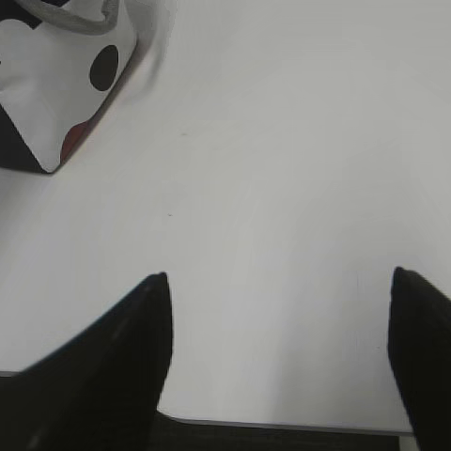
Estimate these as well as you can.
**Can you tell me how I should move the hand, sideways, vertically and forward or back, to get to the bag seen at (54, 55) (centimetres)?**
left: 18.9 cm / up: 2.7 cm / forward: 32.9 cm

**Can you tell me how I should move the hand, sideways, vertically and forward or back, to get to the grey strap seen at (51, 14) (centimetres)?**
left: 17.4 cm / up: 6.1 cm / forward: 30.3 cm

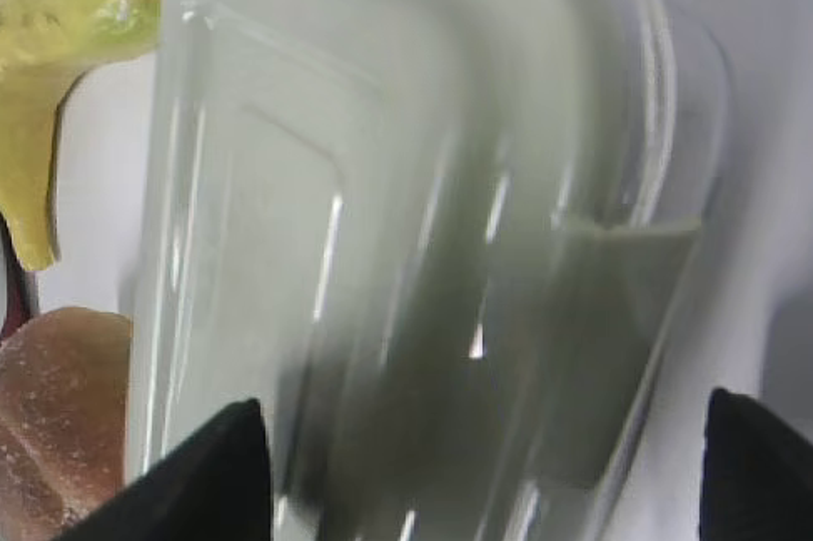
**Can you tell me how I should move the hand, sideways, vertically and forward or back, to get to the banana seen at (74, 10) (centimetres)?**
left: 11.7 cm / up: 4.5 cm / forward: 15.7 cm

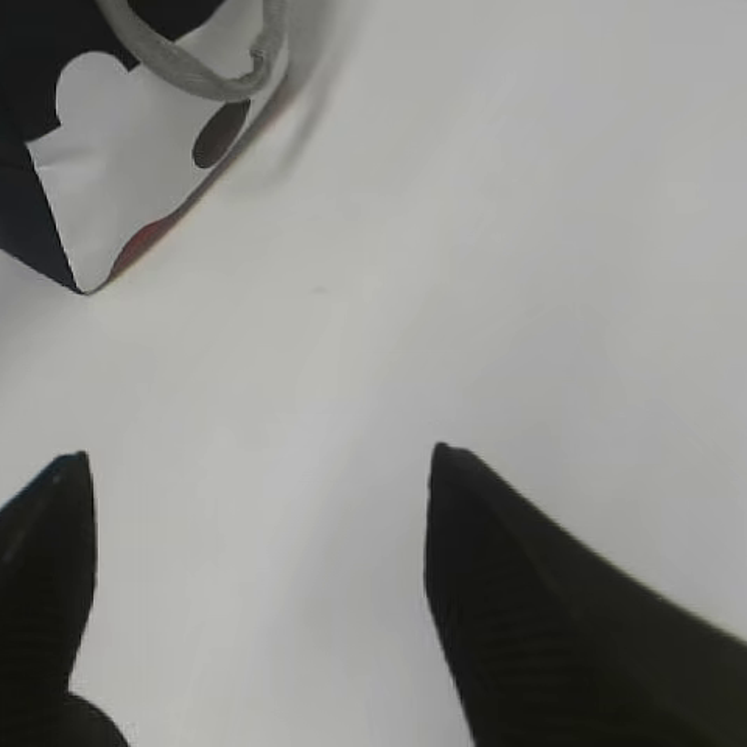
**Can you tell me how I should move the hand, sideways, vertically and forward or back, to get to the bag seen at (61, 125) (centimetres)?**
left: 8.5 cm / up: 2.0 cm / forward: 26.1 cm

